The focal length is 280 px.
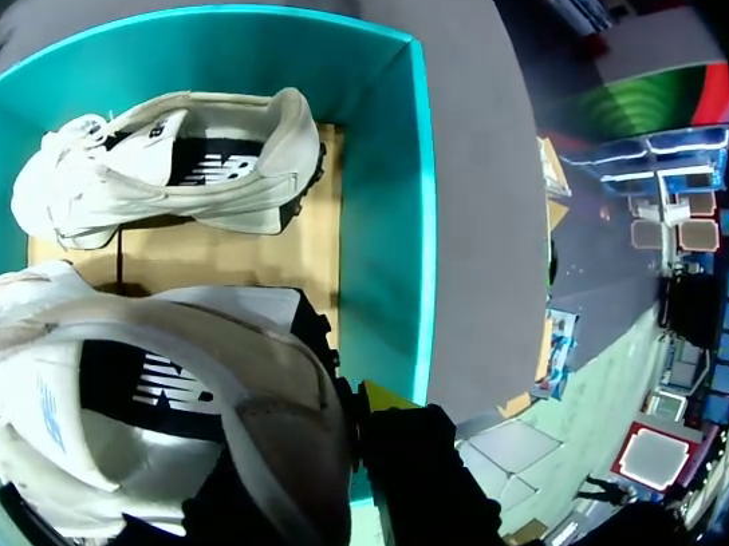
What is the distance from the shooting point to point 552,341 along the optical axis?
1.24 m

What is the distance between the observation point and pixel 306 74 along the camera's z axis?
0.555 ft

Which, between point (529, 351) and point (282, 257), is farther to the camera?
point (529, 351)

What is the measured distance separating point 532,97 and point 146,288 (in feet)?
7.99

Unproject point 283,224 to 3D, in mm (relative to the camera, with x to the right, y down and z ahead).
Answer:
(-66, -40, 223)

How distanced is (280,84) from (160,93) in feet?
0.35

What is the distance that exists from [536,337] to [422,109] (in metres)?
0.41

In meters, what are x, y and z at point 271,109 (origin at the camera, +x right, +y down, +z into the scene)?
(-0.055, -0.099, 0.143)

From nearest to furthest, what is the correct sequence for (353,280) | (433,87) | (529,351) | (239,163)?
1. (239,163)
2. (353,280)
3. (433,87)
4. (529,351)

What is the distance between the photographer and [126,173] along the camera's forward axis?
11.3 cm

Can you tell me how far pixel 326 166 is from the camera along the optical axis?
0.25 m

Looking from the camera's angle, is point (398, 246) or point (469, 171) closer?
point (398, 246)

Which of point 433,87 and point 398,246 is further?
point 433,87

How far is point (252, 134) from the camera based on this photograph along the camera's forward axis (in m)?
0.18

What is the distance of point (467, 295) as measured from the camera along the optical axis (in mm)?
328

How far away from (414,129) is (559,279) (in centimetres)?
201.8

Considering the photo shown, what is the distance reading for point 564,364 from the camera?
118.9 centimetres

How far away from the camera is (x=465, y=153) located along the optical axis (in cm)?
32.1

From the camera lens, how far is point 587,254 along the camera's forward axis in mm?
1849

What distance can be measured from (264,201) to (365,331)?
114 millimetres

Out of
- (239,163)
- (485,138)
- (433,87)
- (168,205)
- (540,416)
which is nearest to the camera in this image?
(168,205)

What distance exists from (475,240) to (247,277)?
0.856 feet

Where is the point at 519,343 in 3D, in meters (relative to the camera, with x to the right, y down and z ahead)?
(0.237, 0.105, 0.377)
